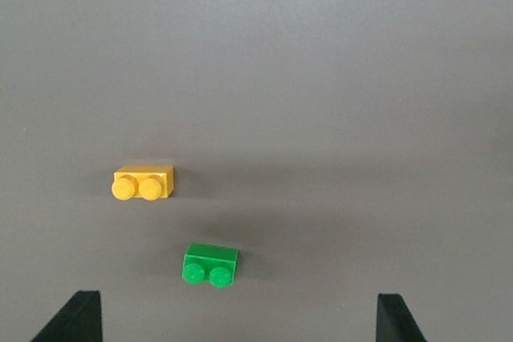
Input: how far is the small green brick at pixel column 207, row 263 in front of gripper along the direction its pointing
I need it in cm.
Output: Roughly 38.1 centimeters.
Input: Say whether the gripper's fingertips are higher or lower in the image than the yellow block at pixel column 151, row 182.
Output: Lower.
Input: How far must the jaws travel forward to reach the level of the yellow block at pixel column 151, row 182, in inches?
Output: Roughly 14.2 inches.
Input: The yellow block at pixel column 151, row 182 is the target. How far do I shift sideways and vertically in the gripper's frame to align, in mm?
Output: Left: 126 millimeters and down: 32 millimeters.
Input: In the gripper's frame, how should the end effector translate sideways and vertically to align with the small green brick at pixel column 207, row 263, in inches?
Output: Left: 2.6 inches and down: 5.3 inches.
